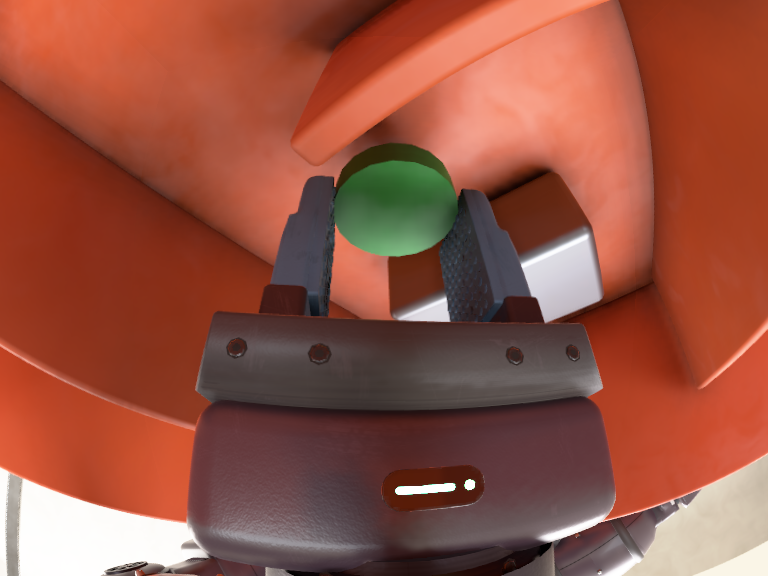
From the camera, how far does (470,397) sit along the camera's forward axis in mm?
61

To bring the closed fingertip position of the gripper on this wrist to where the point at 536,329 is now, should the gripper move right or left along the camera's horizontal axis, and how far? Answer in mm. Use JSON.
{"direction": "right", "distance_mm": 34}

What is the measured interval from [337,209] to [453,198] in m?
0.043

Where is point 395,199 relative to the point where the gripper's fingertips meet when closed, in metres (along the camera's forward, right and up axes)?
(-0.015, 0.001, 0.004)

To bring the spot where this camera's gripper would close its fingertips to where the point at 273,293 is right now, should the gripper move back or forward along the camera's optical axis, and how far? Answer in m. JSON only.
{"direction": "back", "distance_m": 0.052}

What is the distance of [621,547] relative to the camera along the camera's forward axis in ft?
0.559

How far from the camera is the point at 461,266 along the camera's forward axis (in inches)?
4.49

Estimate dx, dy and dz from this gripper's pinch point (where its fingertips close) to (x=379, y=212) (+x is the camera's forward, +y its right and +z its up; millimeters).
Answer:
(-10, -5, 0)

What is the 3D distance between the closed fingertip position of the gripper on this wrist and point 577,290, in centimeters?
11.7

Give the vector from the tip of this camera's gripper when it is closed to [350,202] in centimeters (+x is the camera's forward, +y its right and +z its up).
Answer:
(-1.4, -1.6, 0.3)

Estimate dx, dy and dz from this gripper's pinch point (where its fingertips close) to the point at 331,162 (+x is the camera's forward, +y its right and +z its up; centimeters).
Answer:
(2.3, -3.0, 3.4)

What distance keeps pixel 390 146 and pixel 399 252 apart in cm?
4.7

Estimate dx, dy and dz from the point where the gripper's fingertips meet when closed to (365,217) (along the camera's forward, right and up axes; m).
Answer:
(-0.008, -0.011, -0.002)

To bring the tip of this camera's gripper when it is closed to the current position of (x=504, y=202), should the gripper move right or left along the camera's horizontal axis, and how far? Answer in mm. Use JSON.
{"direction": "right", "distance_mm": 62}

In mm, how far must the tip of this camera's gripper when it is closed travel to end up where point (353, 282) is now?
112

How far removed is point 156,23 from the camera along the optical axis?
7.8cm

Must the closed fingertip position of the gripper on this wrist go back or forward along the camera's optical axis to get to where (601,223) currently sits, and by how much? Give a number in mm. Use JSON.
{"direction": "forward", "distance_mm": 56}

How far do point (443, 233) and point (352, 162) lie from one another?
46 mm

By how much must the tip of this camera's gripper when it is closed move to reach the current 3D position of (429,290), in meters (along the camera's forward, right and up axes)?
(0.041, 0.021, -0.030)

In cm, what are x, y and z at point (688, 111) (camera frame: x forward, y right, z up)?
(7.5, 12.7, 7.4)
